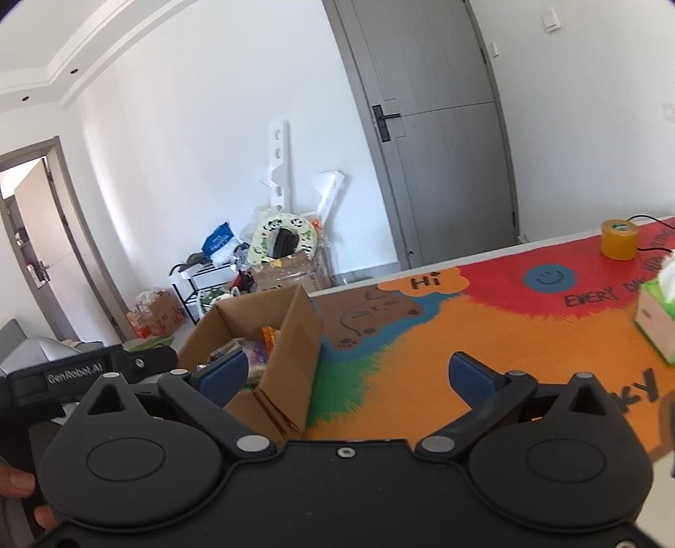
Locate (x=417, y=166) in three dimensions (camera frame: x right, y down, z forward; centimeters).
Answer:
(42.0, -66.1, 176.1)

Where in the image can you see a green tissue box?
(658, 321)

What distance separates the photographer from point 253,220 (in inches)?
67.04

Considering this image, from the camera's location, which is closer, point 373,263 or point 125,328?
point 373,263

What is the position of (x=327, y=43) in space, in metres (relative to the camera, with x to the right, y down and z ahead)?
(-0.110, -1.368, 1.463)

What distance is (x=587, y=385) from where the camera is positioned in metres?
0.069

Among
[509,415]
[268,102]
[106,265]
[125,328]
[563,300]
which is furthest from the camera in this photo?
[125,328]

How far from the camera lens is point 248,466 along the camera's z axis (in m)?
0.050

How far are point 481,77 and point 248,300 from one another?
184.3 centimetres

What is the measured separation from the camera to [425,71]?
1.496 metres

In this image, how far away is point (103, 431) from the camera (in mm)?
48

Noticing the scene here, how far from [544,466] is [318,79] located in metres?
1.949

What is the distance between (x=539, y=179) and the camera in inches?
53.62

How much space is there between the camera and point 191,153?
1823 mm

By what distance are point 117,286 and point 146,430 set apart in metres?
2.928

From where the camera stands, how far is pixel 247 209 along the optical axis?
1.976m

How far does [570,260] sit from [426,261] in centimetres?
160.5

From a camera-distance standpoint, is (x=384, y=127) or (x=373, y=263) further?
(x=373, y=263)
